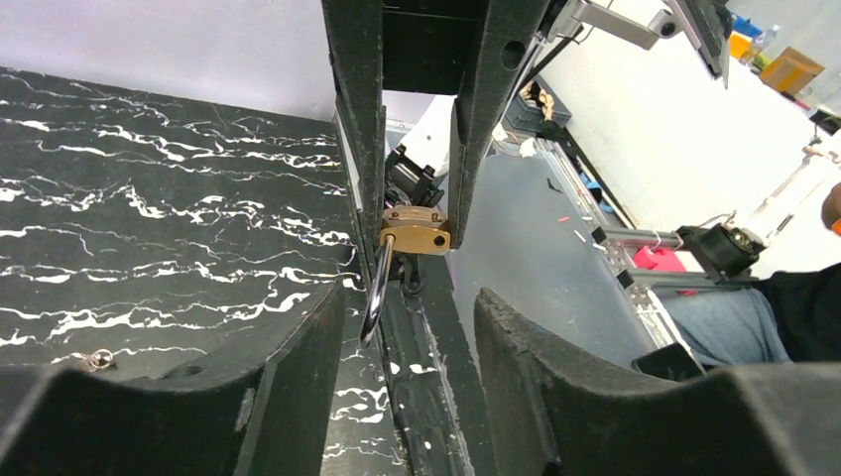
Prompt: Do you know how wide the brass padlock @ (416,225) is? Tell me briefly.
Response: The brass padlock @ (416,225) is roughly 0.028 m across.

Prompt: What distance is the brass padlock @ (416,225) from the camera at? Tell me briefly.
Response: Looking through the camera, the brass padlock @ (416,225) is about 0.180 m away.

